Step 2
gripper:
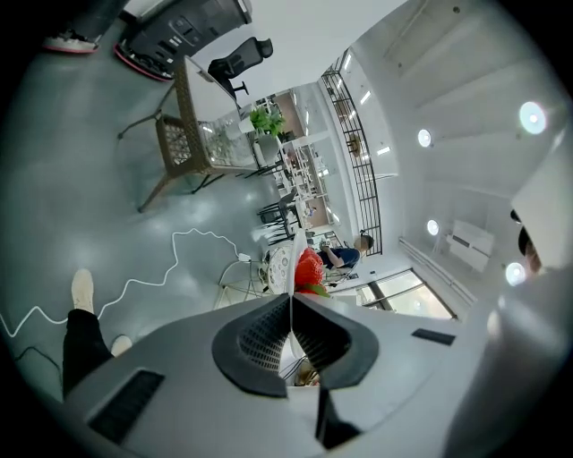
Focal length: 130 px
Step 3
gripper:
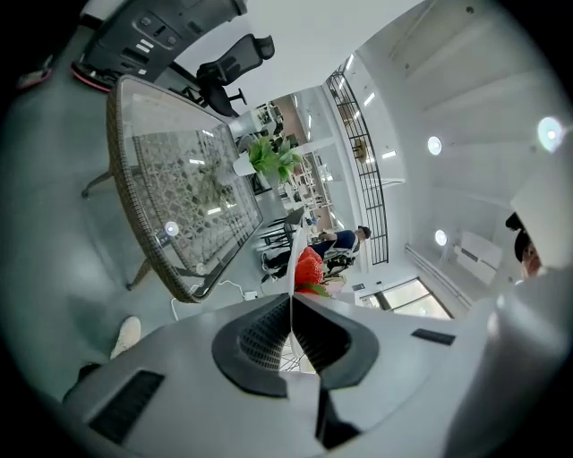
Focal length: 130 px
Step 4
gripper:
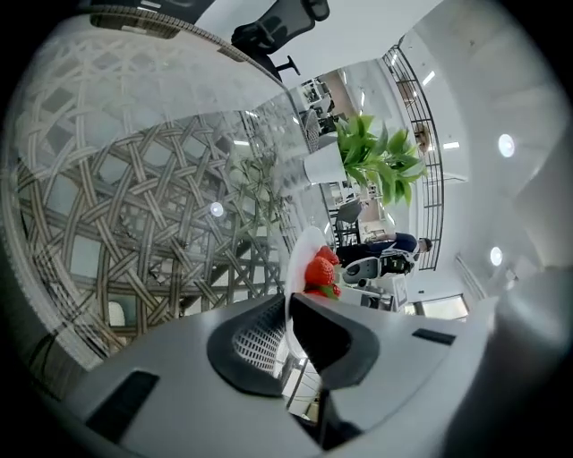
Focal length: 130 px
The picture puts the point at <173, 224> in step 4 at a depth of 0.09 metres.
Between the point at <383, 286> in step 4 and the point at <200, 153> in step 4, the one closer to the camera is the point at <200, 153> in step 4.
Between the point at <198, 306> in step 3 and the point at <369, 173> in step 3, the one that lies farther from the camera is the point at <369, 173> in step 3.
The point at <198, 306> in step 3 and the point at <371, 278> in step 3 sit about 5.92 metres from each other.
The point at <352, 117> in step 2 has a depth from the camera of 3.94 metres.
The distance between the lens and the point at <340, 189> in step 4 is 4.31 metres.
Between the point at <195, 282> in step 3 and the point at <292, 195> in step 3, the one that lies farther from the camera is the point at <292, 195> in step 3.
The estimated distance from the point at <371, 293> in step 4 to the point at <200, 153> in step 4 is 0.31 metres.
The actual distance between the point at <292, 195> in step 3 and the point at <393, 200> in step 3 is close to 4.05 metres.
